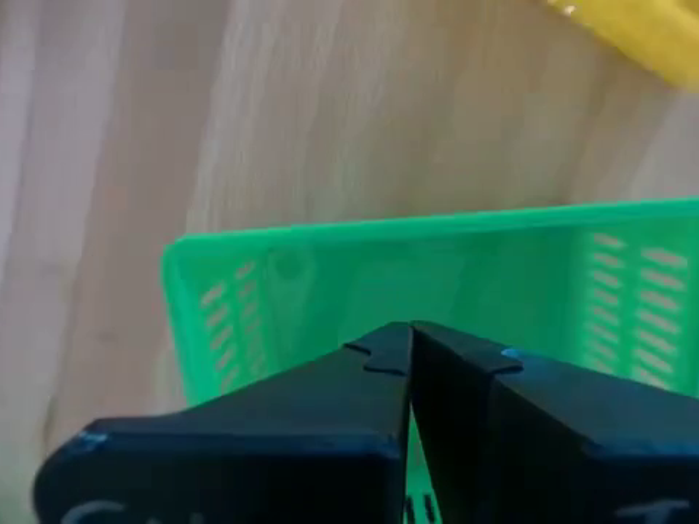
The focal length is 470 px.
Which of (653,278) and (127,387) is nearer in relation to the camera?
(653,278)

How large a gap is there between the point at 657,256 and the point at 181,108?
0.216 meters

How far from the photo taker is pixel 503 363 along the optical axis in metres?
0.067

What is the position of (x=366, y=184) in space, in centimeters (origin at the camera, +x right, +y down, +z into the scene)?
(0.9, -3.9, 23.7)

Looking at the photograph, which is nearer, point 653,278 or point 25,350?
point 653,278

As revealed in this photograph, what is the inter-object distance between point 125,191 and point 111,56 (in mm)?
61

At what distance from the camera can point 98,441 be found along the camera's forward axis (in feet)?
0.116

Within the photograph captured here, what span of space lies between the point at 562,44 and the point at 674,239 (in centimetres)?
11.3

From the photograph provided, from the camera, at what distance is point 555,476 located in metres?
0.042

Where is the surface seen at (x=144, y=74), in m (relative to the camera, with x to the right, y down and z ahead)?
(-0.093, -0.086, 0.218)

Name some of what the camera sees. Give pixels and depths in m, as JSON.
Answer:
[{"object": "green basket", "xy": [449, 284], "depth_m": 0.228}]

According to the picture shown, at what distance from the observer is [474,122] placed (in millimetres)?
233

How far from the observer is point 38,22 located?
210 millimetres

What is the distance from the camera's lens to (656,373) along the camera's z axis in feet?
0.593

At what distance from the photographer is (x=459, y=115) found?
0.232 m

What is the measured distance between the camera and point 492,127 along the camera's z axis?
23.4 cm

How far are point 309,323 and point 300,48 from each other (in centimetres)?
13.1
